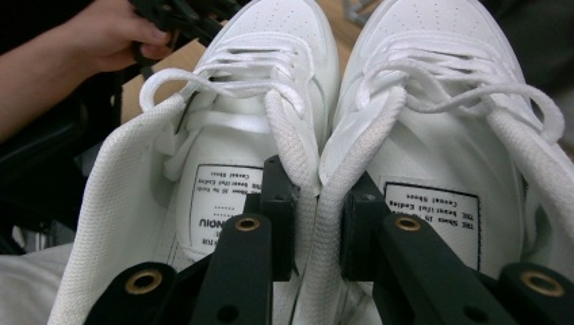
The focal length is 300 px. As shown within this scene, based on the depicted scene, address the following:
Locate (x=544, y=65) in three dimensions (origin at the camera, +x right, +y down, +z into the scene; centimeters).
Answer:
(22.2, -8.3, 25.1)

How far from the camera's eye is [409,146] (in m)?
0.122

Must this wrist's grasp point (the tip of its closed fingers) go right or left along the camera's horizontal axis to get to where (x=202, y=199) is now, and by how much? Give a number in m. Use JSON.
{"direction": "left", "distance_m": 0.046}

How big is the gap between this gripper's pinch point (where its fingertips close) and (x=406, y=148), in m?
0.044

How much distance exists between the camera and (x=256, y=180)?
12.5cm

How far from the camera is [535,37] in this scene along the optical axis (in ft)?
0.882

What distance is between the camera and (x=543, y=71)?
0.250 m

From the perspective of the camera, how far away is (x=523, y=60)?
0.853 ft

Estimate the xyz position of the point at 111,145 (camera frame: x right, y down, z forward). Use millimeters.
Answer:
(-54, -5, 90)

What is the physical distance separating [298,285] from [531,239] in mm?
78

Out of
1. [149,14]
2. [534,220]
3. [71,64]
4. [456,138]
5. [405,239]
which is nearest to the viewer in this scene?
[405,239]

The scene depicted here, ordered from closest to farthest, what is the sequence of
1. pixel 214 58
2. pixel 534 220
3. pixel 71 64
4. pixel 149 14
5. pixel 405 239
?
pixel 405 239 < pixel 534 220 < pixel 214 58 < pixel 149 14 < pixel 71 64

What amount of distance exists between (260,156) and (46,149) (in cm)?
33.6

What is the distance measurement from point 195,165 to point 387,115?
88 mm

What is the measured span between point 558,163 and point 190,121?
0.453 ft

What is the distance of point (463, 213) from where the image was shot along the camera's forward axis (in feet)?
0.355

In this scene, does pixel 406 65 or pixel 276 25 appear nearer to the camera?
pixel 406 65

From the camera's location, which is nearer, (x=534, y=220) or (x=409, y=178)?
(x=534, y=220)

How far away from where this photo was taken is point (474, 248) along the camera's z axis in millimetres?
103

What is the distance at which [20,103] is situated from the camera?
1.069 feet

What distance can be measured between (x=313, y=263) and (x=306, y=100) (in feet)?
0.253

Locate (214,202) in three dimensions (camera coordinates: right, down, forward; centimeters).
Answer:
(-3.1, 1.7, 12.7)

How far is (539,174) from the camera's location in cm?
8.4

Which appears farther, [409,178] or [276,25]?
[276,25]

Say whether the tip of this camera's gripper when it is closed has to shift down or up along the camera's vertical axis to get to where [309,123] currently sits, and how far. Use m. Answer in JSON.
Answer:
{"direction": "up", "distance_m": 0.023}

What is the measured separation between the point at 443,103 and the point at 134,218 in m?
0.129

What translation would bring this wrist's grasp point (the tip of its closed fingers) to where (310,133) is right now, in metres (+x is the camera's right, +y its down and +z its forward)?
(0.001, -0.018, 0.006)
